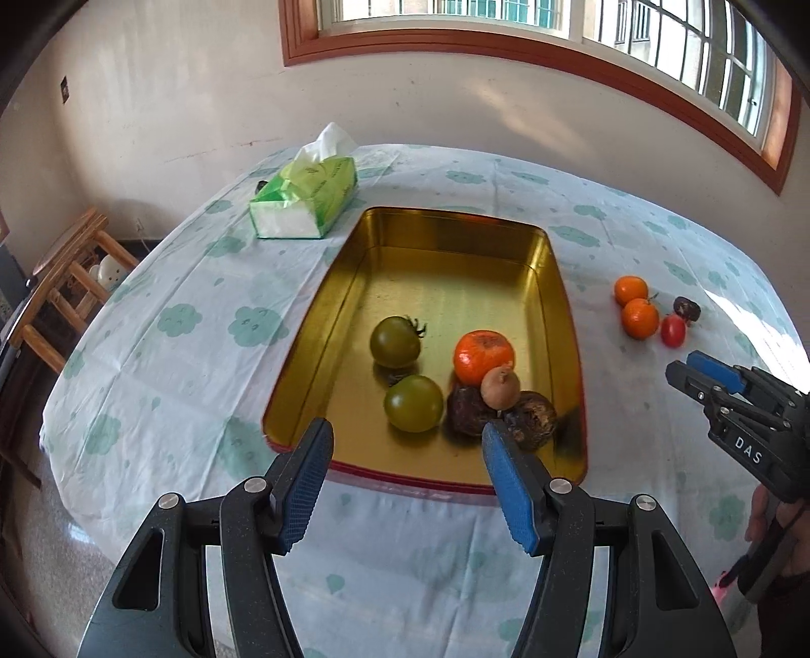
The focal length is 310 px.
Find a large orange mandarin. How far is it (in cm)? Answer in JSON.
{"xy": [482, 350], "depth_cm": 19.8}
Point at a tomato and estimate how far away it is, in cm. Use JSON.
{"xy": [414, 403], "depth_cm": 18.0}
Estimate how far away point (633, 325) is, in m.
0.234
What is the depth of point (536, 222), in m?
0.360
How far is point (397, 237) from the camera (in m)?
0.304
